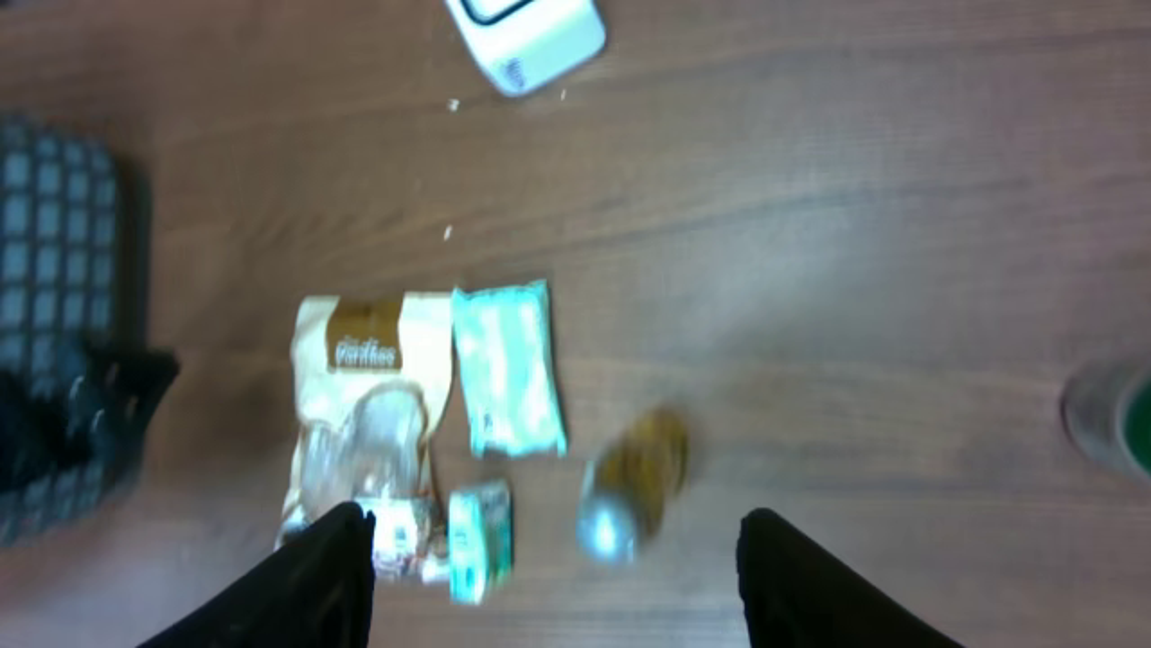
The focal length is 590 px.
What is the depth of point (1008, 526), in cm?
35.9
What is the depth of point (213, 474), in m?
0.55
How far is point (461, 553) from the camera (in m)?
0.42
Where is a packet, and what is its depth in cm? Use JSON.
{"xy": [500, 324], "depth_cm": 43.5}
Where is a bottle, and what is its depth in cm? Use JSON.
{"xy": [637, 470], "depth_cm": 32.0}
